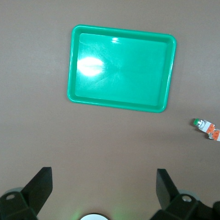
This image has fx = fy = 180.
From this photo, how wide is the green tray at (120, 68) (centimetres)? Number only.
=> 33.4
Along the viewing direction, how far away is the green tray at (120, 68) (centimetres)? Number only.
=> 60.5
